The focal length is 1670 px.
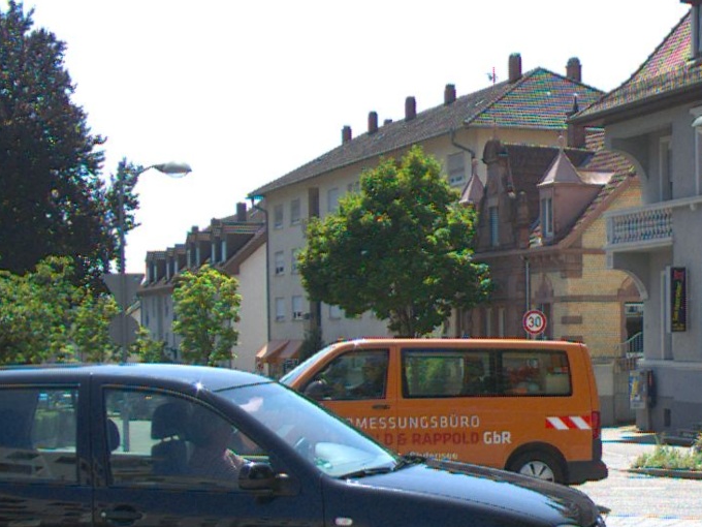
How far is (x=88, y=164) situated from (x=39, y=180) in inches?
110

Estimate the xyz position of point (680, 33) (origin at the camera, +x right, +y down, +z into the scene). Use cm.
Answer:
(907, -609, 4575)

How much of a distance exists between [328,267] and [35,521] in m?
48.0

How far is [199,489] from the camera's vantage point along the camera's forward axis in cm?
880

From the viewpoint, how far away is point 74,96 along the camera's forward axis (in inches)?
2322

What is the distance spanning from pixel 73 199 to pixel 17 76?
4158 mm

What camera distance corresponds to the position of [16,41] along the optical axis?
190 feet

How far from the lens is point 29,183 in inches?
2197

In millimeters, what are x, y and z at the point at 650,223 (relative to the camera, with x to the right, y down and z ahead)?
(7909, -1041, 43875)

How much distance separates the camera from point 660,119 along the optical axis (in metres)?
43.2

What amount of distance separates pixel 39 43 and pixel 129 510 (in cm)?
5219

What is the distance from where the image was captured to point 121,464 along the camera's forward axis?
8.77m

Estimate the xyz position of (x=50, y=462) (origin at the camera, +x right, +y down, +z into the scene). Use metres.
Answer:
(-1.37, 0.88, 7.92)

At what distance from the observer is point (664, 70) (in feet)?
146

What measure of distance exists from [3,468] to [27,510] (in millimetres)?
1540

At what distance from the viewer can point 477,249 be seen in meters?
59.5

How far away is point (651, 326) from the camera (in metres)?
46.0

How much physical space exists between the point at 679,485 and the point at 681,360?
1797cm
